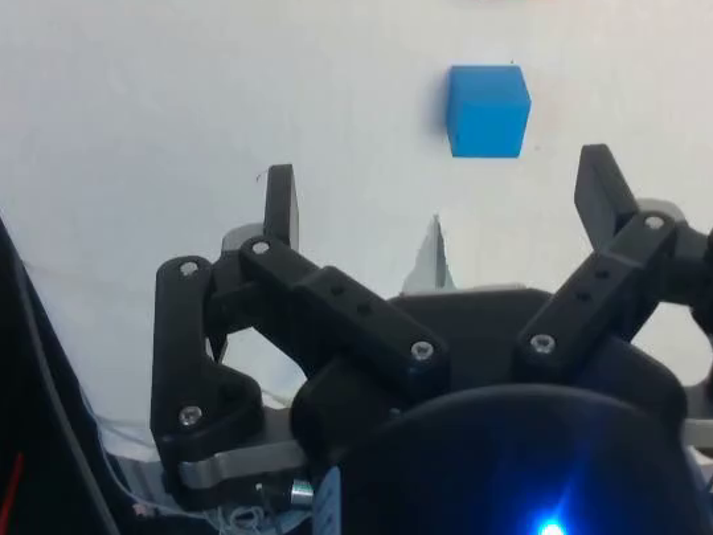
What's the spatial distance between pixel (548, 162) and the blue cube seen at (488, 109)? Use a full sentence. In the real scene, pixel (548, 162) and the blue cube seen at (488, 109) are separated by 12.2 centimetres, point to point.
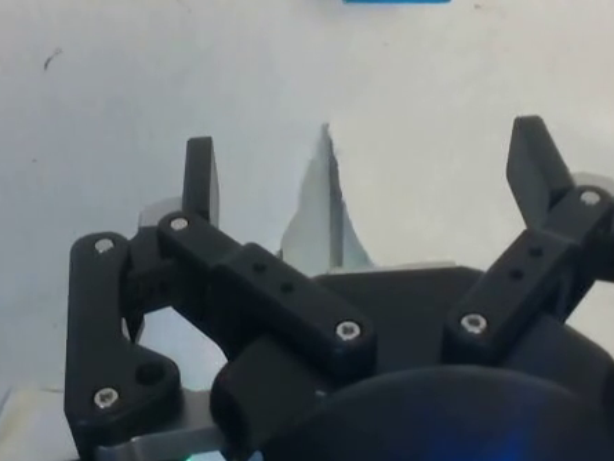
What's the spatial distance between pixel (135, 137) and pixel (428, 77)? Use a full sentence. In the real scene, pixel (135, 137) and pixel (428, 77) are separated by 16.9 centimetres, point to point.
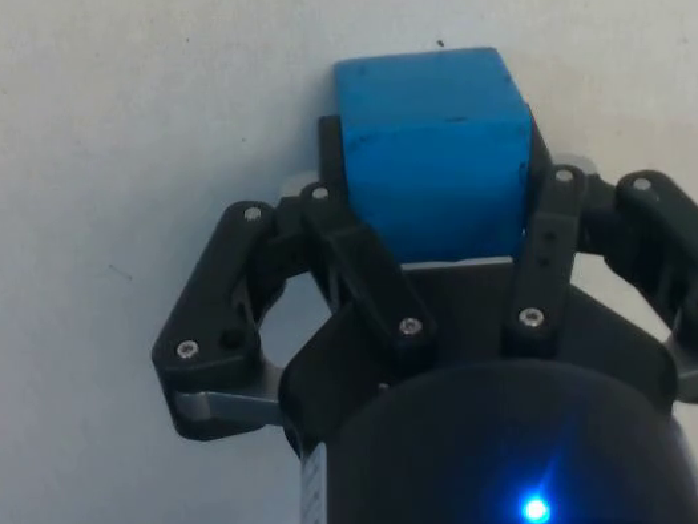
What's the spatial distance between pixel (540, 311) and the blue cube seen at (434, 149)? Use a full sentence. In the real scene, pixel (540, 311) and the blue cube seen at (434, 149) are separated by 6.9 centimetres, point to point.
